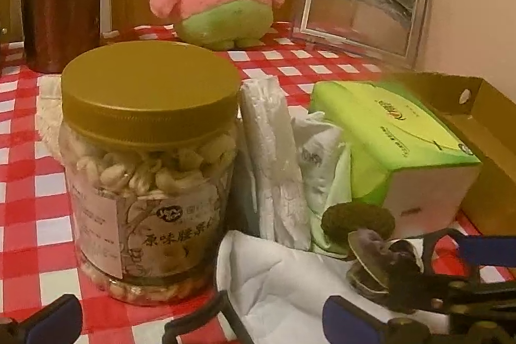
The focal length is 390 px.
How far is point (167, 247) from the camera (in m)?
0.213
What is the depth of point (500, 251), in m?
0.181
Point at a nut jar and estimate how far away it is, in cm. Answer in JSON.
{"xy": [148, 146], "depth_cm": 17.2}
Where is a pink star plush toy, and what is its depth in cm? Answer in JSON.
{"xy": [217, 2], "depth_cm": 49.4}
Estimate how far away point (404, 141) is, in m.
0.249
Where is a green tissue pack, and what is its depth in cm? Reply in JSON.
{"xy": [411, 167], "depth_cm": 23.4}
